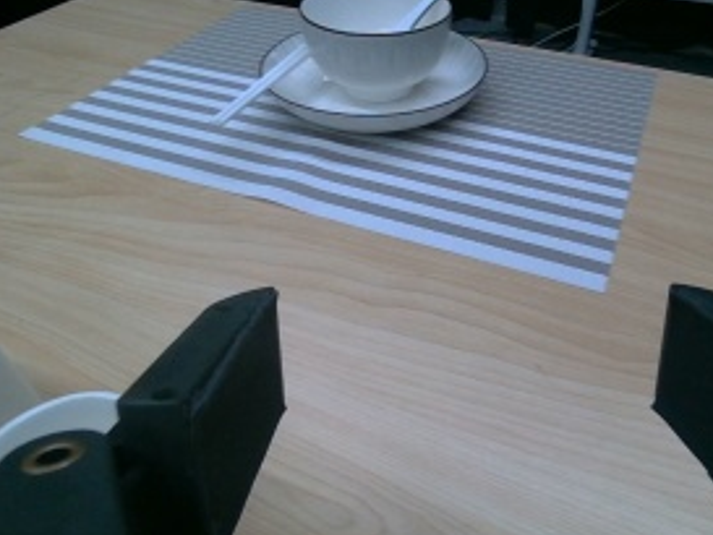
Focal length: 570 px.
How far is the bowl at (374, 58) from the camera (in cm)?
41.4
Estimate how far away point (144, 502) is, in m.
0.068
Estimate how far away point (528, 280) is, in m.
0.329
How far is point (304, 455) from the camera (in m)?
0.251
